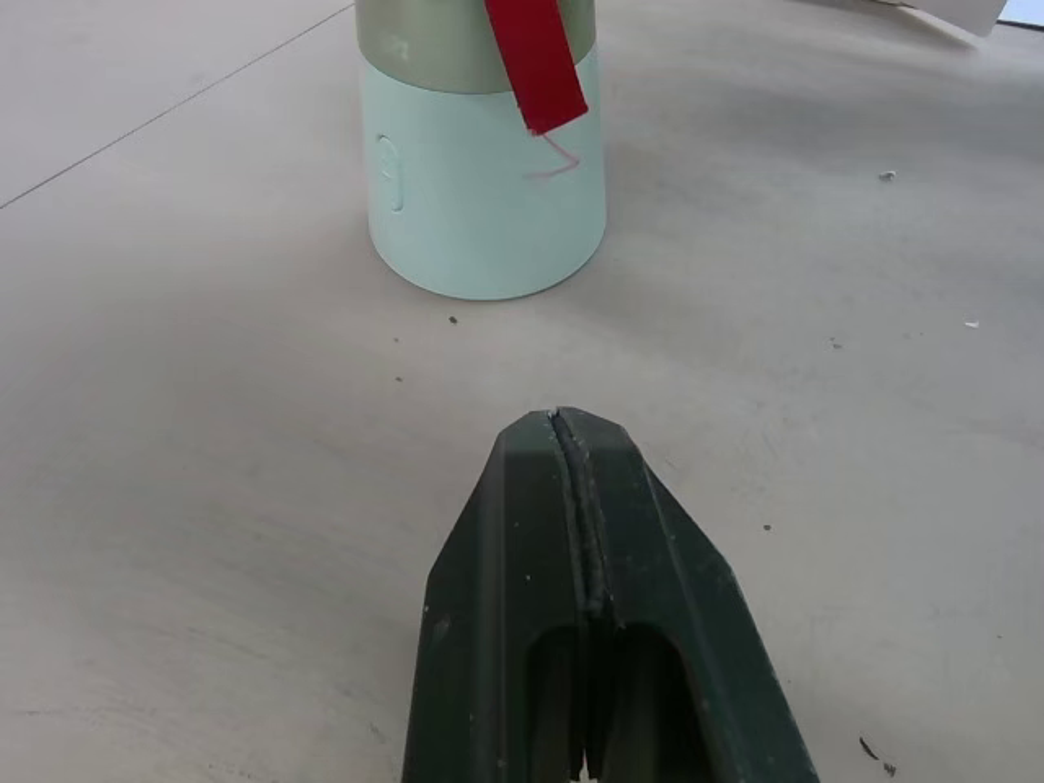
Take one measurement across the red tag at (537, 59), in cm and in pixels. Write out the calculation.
Real size ≈ 1.4 cm
Opposite edges: (505, 69), (570, 51)
Size in the image = √((570 - 505)² + (69 - 51)²) = 67 px
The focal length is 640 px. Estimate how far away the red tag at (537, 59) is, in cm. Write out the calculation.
Depth = focal length × real size / size in the image = 640 × 1.4 / 67 = 13.4 cm
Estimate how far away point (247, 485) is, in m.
0.154
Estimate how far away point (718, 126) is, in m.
0.263
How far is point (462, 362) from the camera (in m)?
0.180
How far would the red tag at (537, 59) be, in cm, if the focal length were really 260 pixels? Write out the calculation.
Depth = focal length × real size / size in the image = 260 × 1.4 / 67 = 5.4 cm
